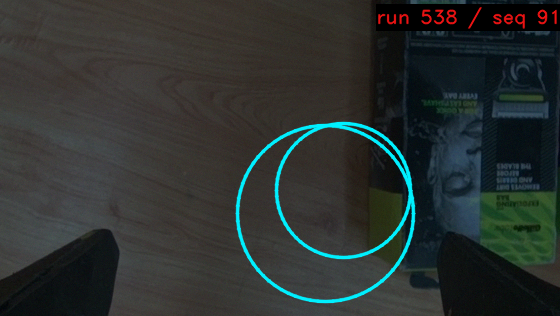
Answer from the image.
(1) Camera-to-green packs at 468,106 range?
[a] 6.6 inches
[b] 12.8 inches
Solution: [b]
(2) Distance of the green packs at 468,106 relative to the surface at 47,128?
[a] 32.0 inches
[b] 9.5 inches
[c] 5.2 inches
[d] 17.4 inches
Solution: [b]
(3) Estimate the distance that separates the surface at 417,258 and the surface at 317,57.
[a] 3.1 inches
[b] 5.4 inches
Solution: [b]
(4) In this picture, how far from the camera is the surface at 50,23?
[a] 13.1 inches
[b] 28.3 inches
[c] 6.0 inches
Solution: [a]
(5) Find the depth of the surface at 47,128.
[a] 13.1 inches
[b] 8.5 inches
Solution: [a]
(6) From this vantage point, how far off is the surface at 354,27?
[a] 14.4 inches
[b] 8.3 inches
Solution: [a]
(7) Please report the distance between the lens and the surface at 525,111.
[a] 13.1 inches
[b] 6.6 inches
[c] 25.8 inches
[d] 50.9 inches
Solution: [a]
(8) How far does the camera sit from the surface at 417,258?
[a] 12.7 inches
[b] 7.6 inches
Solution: [a]
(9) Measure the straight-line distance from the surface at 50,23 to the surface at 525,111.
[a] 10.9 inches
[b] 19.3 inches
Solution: [a]
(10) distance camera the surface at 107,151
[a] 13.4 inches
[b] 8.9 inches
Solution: [a]
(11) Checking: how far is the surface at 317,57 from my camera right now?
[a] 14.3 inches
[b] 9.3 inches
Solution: [a]
